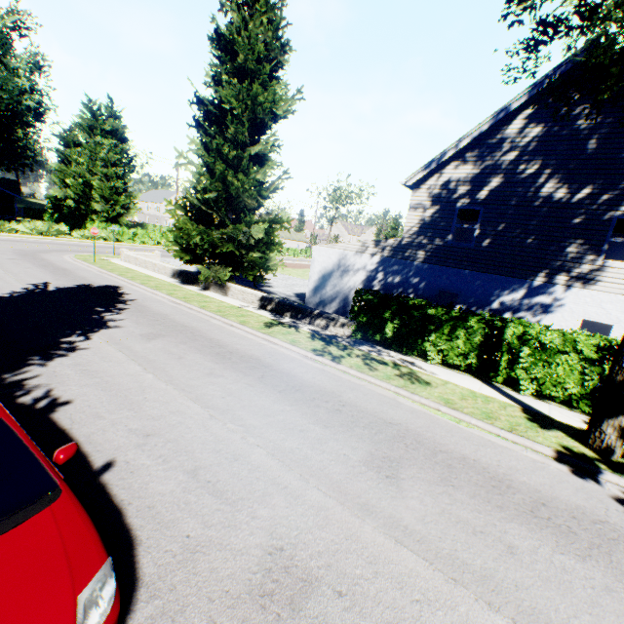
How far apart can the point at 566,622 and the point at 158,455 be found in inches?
222

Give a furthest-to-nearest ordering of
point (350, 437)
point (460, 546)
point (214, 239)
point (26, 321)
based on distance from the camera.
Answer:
point (214, 239) > point (26, 321) > point (350, 437) > point (460, 546)

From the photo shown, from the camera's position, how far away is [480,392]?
9.31 meters

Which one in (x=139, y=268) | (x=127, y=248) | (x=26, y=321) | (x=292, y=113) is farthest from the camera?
(x=127, y=248)

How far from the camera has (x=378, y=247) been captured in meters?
15.4

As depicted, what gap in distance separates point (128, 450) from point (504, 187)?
47.6ft

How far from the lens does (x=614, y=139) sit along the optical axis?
33.7 ft

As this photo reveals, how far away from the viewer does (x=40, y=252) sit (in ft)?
74.2

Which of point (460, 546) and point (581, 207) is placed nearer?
point (460, 546)

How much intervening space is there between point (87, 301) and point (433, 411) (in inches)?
524

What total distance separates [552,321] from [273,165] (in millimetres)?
14311

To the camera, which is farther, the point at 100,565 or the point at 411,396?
the point at 411,396

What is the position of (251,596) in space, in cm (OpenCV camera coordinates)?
(-64, 298, 327)

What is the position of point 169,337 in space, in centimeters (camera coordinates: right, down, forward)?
(-461, 83, 1006)

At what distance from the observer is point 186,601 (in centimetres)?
314

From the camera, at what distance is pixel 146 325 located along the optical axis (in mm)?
10922

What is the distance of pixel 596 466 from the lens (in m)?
6.41

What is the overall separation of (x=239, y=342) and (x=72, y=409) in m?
5.27

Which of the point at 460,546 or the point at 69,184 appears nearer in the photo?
the point at 460,546

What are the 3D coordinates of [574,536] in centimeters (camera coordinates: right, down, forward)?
(394, 337, 468)

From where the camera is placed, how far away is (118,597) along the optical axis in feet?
8.46

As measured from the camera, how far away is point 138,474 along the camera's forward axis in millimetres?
4586

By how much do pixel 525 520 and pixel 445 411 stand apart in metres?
3.13
